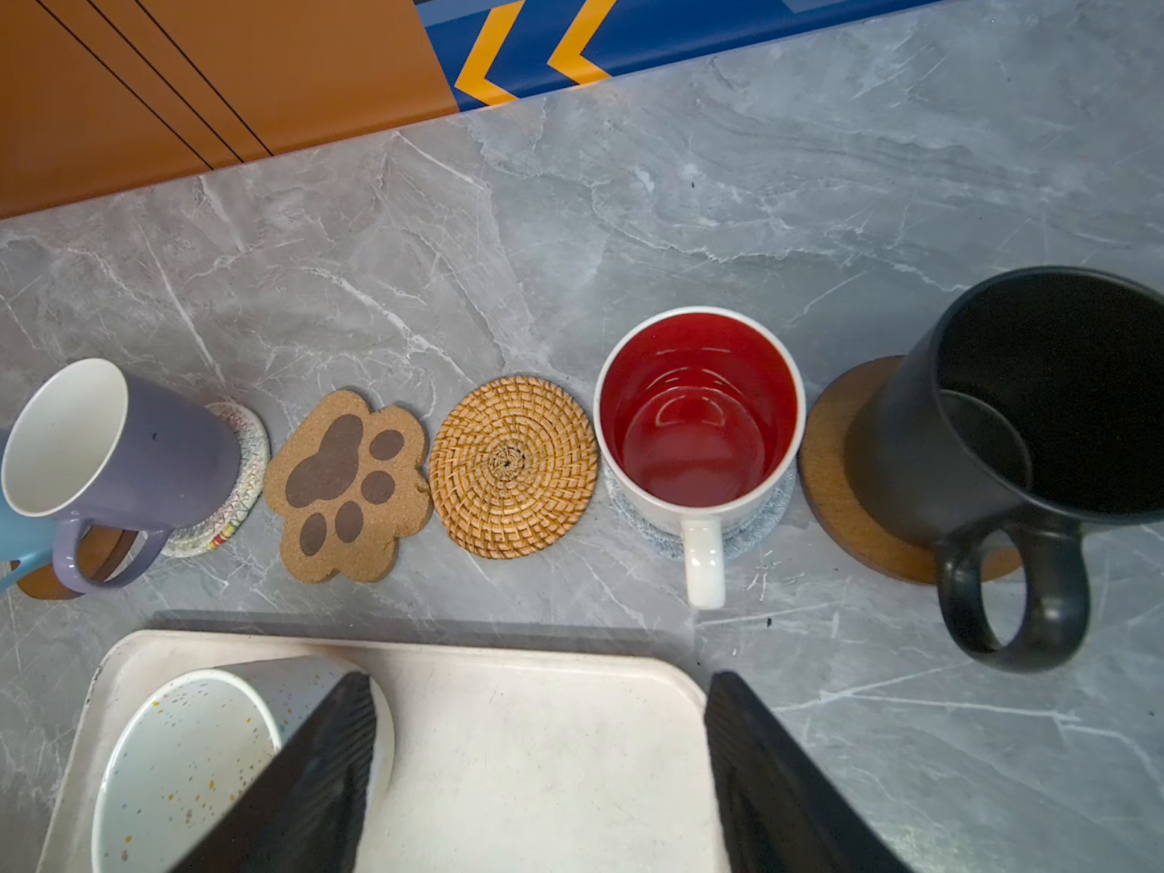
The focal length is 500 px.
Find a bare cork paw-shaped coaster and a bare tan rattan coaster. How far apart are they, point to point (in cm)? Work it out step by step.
Bare cork paw-shaped coaster: pixel (348, 491), depth ≈ 32.7 cm
Bare tan rattan coaster: pixel (512, 454), depth ≈ 31.0 cm
Gap across the image ≈ 11.0 cm
Depth gap = 32.7 − 31.0 = 1.7 cm
Straight-line distance = √(gap across the image² + depth gap²) = √(11.0² + 1.7²) = 11.1 cm
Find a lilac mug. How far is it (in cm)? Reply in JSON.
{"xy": [123, 457], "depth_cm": 27.6}
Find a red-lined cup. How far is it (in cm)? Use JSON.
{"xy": [701, 385], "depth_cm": 26.7}
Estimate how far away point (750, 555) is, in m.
0.264
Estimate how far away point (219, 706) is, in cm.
24.0
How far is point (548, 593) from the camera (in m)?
0.282
